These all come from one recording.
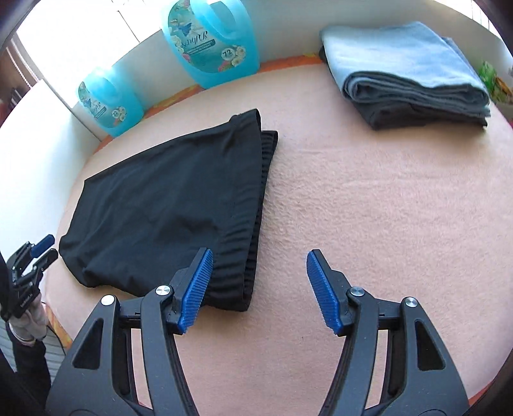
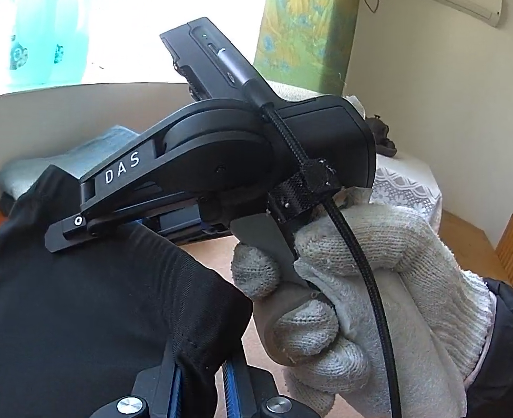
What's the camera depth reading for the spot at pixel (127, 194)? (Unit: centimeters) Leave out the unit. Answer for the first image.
24.3
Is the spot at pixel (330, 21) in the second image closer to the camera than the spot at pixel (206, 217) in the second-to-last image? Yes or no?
no
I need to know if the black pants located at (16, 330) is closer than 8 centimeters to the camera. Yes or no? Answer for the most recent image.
no
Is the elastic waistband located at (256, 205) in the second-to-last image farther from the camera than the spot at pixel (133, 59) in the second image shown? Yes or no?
no
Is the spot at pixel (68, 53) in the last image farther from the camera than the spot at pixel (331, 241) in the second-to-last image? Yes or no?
yes
